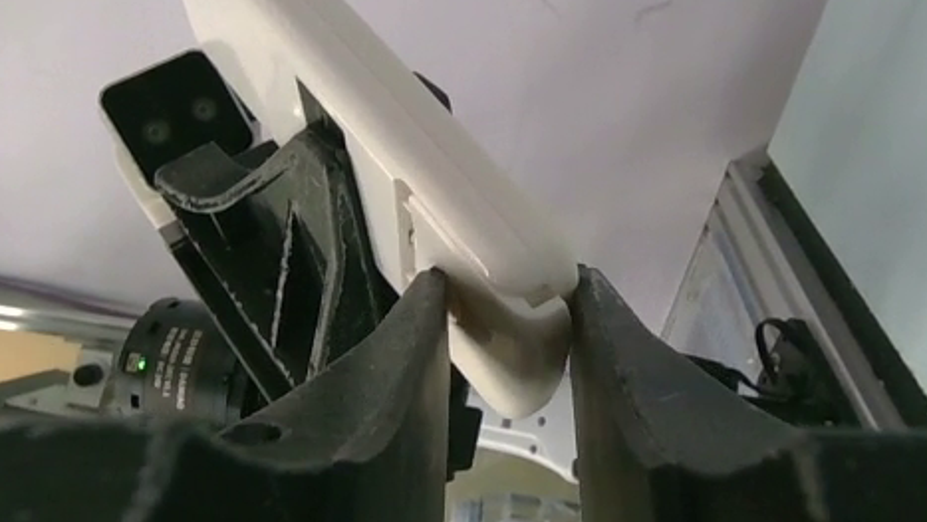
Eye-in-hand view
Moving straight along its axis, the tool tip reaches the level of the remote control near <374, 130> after 1.5 cm.
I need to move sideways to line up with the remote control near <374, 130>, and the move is 2.5 cm to the left.
